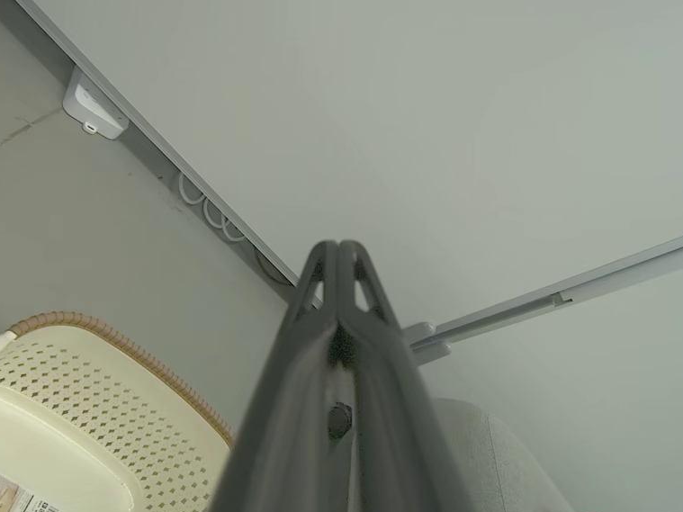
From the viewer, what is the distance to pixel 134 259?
2.165 feet

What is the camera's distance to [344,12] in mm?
547

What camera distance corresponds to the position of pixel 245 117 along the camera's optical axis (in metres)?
0.657

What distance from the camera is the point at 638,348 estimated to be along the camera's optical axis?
36.01 inches

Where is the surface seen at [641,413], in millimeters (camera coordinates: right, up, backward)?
(723, -381, -1058)

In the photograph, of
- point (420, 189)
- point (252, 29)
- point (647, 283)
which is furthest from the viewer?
point (647, 283)

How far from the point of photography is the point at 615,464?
121.9cm

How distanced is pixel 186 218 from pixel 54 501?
46.3 cm

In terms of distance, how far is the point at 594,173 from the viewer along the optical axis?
2.187ft

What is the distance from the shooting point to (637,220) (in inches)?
28.15

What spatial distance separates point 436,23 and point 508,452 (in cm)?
60.7

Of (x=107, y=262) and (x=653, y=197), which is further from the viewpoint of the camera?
(x=653, y=197)

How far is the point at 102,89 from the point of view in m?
0.645

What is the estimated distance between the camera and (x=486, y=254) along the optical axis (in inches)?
31.08

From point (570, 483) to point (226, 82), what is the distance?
1426 mm

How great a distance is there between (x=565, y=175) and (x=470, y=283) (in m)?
0.267

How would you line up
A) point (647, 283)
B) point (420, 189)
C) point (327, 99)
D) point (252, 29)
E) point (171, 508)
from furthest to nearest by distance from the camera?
point (647, 283) → point (420, 189) → point (327, 99) → point (252, 29) → point (171, 508)

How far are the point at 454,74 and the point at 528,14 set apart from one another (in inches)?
4.51

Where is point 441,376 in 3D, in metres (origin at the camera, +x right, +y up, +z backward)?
(0.233, -0.281, -1.046)

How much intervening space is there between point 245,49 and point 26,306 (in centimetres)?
42.2

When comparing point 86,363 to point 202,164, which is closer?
point 86,363

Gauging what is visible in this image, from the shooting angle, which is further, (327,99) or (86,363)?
(327,99)

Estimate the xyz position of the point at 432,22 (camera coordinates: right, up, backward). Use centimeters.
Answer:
(11.7, 30.4, -54.5)
